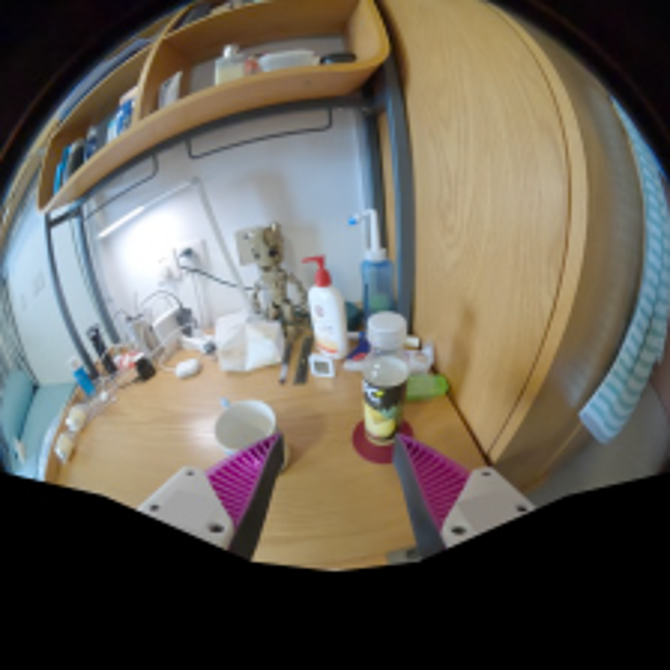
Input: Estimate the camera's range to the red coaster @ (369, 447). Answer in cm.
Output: 33.2 centimetres from the camera.
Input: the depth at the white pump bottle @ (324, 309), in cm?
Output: Its depth is about 45.0 centimetres.
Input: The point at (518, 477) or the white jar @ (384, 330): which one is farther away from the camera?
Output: The point at (518, 477) is further.
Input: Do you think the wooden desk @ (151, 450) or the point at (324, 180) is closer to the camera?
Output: The wooden desk @ (151, 450), by the look of it.
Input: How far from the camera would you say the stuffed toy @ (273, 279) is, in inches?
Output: It's about 20.2 inches away.
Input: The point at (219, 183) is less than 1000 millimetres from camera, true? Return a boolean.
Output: true
